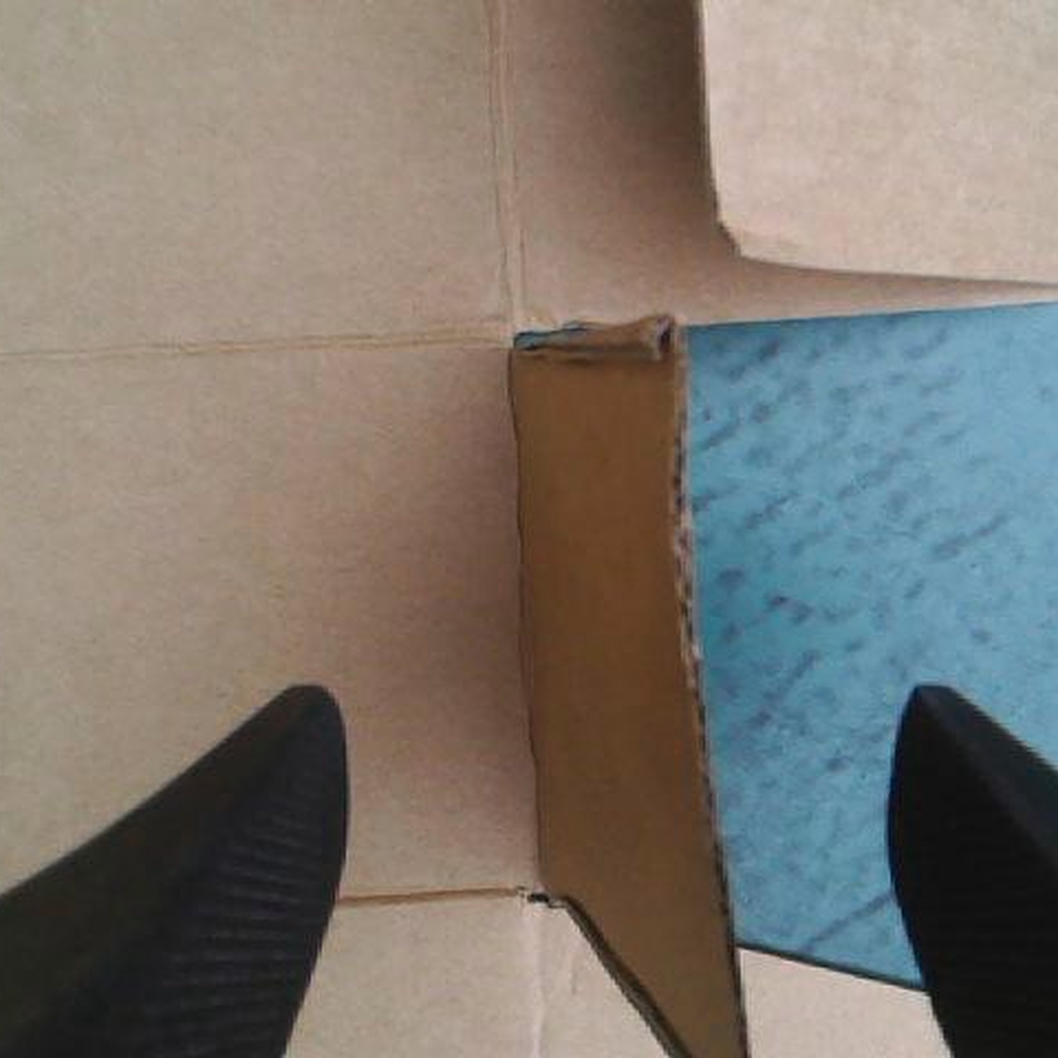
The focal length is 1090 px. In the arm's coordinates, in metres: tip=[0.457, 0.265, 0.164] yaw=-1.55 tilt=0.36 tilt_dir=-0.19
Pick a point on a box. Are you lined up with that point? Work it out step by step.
Box: pixel (234, 247)
Where the gripper would land: (601, 727)
Error right in the picture ≈ -0.061 m
Error up in the picture ≈ 0.070 m
Picture right, in the arm's axes = (cos(yaw), sin(yaw)) = (cos(-1.55), sin(-1.55)) = (0.021, -1.000)
Picture up, in the arm's axes = (-sin(yaw), cos(yaw)) = (1.000, 0.021)
Move = error right × picture right + error up × picture up = -0.061 × (0.021, -1.000) + 0.070 × (1.000, 0.021) = (0.069, 0.062) m
New position = tip + move = (0.457, 0.265) + (0.069, 0.062) = (0.526, 0.327) m
Length of the move = √(0.069² + 0.062²) = 0.093 m
Lined up (within 0.02 m)? 0.093 ≥ 0.02, so no
